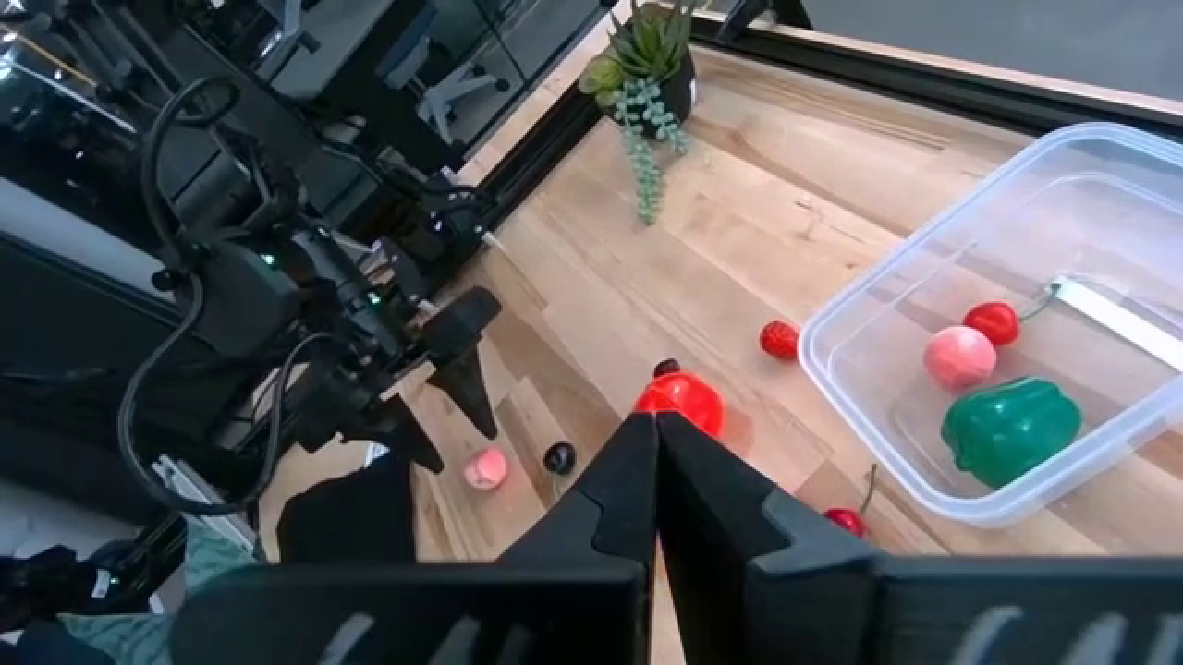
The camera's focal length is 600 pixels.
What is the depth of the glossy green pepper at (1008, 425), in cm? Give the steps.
Physical span ≈ 5.5 cm
Edges: (955, 459), (1061, 392)
Span in the image = √((1061 − 955)² + (459 − 392)²) = 125 px
Depth = focal length × physical span ÷ span in the image = 600 × 5.5 ÷ 125 = 26.4 cm
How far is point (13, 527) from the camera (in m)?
2.16
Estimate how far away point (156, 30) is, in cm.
41.0
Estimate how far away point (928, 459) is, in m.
0.32
